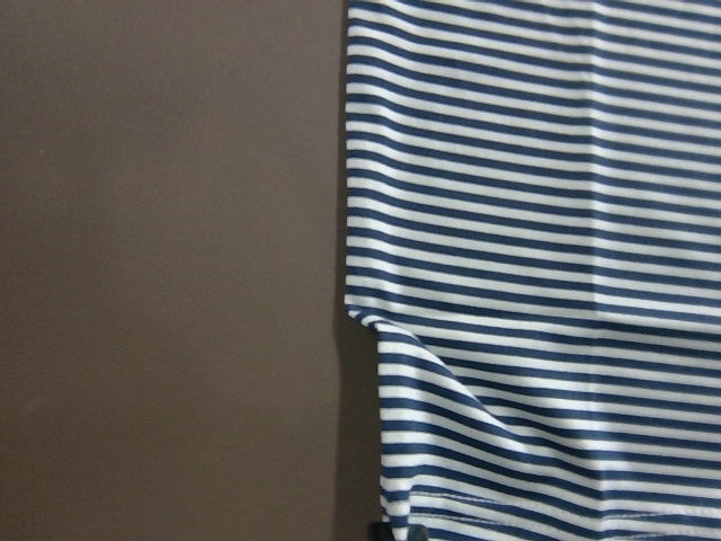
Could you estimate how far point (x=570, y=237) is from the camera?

184mm

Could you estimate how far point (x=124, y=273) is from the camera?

171mm

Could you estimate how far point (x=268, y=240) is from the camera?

175mm

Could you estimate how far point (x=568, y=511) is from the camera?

180mm

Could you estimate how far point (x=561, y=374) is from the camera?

182mm

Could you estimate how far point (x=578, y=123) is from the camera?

187mm

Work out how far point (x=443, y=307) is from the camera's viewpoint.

180mm

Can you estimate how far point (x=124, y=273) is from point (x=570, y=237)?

152mm

